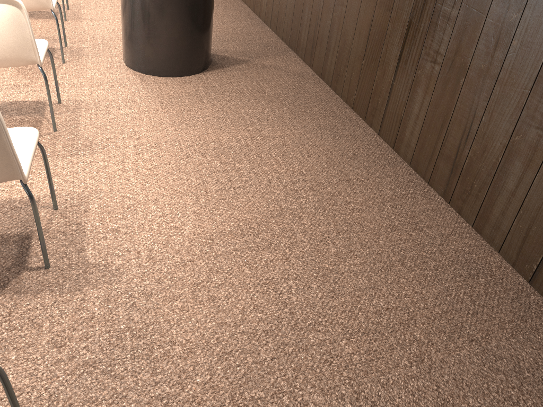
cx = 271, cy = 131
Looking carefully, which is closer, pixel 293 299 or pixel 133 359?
pixel 133 359

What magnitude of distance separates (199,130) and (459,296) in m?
1.95

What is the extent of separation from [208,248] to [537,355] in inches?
60.4

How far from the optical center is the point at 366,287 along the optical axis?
220 cm

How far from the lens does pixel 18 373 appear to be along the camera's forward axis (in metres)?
1.66

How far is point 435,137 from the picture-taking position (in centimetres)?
295

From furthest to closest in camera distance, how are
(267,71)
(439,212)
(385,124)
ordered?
(267,71) > (385,124) > (439,212)

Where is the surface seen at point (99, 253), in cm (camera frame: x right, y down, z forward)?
(-81, 57, 219)

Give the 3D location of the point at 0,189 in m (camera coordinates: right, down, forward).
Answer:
(-1.46, 0.31, 2.50)

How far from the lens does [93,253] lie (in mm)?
2188

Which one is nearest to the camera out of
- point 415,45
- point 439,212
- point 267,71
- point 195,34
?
point 439,212

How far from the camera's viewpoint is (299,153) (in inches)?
126

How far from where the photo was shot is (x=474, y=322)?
2.10 meters

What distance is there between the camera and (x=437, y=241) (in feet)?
8.40

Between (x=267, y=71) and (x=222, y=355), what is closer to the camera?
(x=222, y=355)

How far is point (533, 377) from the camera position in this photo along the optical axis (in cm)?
189

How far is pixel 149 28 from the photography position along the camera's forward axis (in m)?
3.82

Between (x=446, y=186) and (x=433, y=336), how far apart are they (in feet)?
3.63

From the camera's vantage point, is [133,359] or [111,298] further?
[111,298]

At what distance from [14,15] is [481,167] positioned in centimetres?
275

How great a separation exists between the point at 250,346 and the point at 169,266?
1.80 ft

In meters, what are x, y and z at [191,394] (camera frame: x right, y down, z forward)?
(-0.29, 0.94, 1.67)

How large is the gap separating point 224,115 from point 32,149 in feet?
5.41
